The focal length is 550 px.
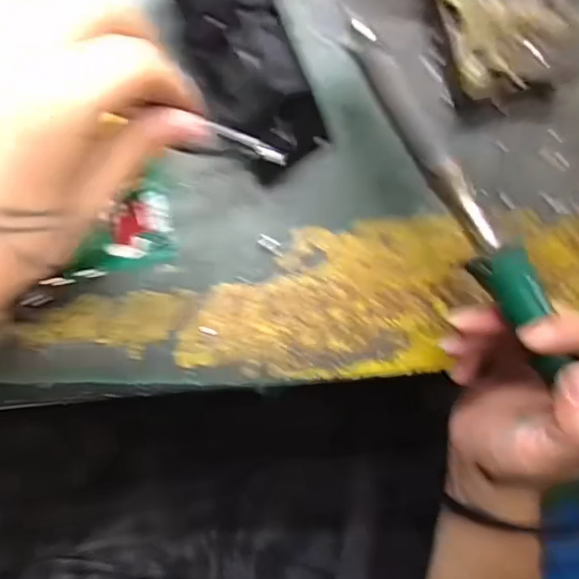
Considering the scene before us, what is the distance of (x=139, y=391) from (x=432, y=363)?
0.171m

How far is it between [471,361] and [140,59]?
8.97 inches

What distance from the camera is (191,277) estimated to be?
1.002 feet

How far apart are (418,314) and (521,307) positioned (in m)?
0.068

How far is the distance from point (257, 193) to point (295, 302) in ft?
0.215

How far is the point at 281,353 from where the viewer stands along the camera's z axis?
1.029 feet

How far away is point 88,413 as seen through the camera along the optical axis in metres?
0.437

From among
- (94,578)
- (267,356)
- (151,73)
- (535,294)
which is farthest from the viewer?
(94,578)

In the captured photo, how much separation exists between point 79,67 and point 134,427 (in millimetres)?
320

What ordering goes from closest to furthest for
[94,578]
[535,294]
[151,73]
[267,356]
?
1. [151,73]
2. [535,294]
3. [267,356]
4. [94,578]

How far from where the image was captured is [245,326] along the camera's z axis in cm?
31.1

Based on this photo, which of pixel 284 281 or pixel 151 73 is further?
pixel 284 281

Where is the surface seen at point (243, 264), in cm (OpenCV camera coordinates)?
(-2.6, -1.4, 31.3)

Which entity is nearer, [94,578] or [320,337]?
[320,337]

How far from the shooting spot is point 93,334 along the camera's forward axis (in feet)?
0.949

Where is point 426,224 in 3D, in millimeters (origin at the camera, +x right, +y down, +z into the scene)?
(80, -38, 335)

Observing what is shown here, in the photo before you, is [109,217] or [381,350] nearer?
[109,217]

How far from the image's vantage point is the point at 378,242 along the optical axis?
33.2cm

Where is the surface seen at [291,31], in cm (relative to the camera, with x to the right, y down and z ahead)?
(0.0, -15.3, 33.7)

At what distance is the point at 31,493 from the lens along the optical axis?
39.6cm

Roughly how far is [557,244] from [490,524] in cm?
17.4

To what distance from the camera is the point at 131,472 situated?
0.425 metres

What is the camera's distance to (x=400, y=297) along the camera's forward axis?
1.089 feet
